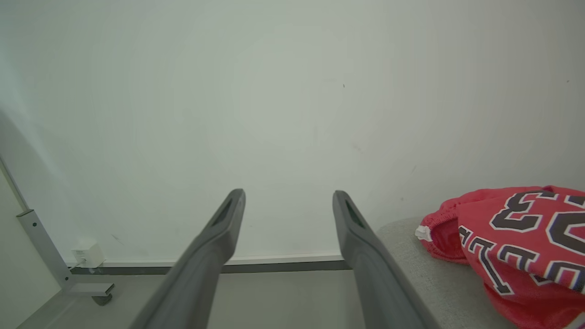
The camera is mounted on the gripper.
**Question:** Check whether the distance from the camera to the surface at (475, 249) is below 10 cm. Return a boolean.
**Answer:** False

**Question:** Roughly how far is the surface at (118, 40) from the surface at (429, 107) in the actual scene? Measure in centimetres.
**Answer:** 84.2 cm

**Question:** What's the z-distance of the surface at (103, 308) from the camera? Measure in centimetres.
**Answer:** 74.8 cm

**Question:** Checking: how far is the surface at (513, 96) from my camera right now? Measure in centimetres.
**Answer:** 51.9 cm

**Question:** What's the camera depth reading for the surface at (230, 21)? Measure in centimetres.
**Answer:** 53.3 cm

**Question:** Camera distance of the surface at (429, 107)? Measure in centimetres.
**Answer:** 55.7 cm

